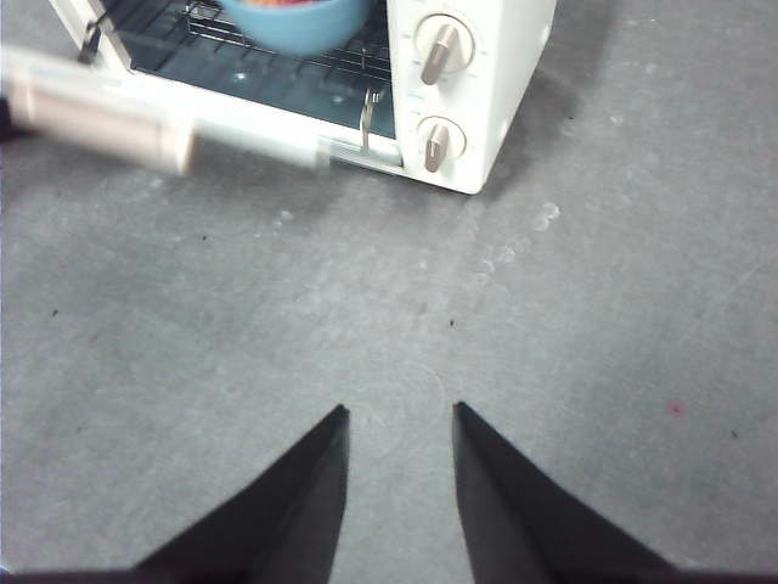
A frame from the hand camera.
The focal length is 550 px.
The approach depth from the fingertips to the oven at (417, 100) is about 11.1 in.
Relative to the jaws, the side-to-side position of the oven at (417, 100) is 0.5 in right.
Measured against the claw, the blue bowl at (317, 27) lies left.
